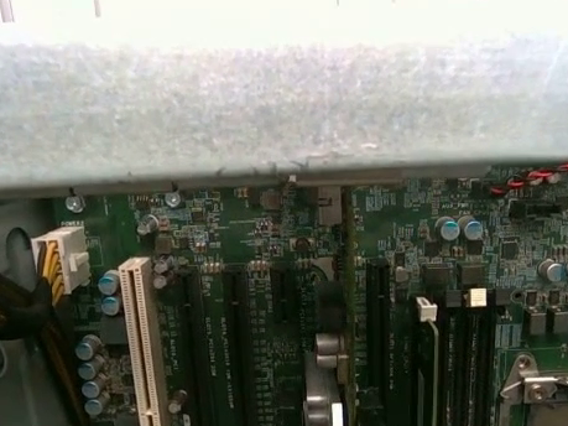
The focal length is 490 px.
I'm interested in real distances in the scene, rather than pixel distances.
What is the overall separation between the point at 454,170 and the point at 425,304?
0.493 ft

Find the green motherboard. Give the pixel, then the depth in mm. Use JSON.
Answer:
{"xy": [507, 271], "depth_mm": 206}

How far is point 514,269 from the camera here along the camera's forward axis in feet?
0.676

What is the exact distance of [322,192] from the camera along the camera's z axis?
204mm

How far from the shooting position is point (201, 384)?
8.61 inches

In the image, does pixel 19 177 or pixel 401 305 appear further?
pixel 401 305

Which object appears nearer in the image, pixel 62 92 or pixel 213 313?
pixel 62 92

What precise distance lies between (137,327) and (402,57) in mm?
183

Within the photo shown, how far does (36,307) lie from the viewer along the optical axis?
0.162 m

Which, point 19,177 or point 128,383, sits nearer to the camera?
point 19,177

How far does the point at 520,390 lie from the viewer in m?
0.212

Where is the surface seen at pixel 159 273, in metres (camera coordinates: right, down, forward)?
(-0.052, 0.025, 0.204)

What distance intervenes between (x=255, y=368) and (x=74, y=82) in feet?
0.607

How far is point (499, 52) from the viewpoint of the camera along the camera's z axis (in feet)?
0.168

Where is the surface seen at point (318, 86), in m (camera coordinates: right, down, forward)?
(0.004, -0.013, 0.052)

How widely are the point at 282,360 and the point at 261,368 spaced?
0.034 ft

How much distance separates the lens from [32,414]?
0.195 metres

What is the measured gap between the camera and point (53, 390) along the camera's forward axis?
211mm
